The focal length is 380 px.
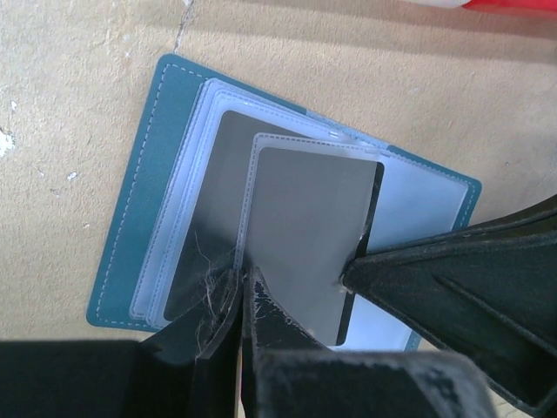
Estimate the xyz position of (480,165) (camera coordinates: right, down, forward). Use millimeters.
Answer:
(102, -22, 192)

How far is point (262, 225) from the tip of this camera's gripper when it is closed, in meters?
0.022

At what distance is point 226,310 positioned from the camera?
0.310 feet

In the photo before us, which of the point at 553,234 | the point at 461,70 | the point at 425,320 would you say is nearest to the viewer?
the point at 553,234

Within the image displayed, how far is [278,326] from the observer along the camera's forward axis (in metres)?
0.084

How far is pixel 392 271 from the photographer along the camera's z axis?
15.4cm

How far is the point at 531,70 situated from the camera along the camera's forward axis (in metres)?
0.190

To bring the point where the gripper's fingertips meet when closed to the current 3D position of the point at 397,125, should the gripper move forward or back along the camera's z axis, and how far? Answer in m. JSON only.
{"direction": "forward", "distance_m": 0.023}

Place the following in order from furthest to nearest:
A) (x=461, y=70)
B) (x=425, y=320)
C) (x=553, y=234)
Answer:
(x=461, y=70) > (x=425, y=320) > (x=553, y=234)

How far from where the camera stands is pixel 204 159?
14.2 centimetres

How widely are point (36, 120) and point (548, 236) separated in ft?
0.569

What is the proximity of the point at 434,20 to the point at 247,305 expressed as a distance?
0.486ft

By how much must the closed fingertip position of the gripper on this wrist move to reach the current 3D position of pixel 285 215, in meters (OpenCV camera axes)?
(0.016, -0.024, 0.010)

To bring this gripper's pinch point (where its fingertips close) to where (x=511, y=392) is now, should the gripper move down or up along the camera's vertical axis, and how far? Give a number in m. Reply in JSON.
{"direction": "down", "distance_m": 0.038}

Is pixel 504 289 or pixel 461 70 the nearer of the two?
pixel 504 289

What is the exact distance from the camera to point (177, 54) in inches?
5.22

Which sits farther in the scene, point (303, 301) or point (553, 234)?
point (303, 301)

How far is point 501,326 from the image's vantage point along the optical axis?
139 mm

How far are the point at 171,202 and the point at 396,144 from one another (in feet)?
0.337

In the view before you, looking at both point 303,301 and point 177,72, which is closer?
point 177,72

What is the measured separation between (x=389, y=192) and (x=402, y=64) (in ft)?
0.185

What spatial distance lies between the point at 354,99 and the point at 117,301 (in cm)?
12.7

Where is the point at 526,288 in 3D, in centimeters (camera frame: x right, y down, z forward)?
(8.7, 2.8, 13.3)

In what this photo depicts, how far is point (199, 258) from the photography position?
15.0 cm

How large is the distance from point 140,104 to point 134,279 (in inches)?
2.62

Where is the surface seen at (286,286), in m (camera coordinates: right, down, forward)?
(0.003, 0.034, 0.164)

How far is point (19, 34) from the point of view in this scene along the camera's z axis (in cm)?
11.5
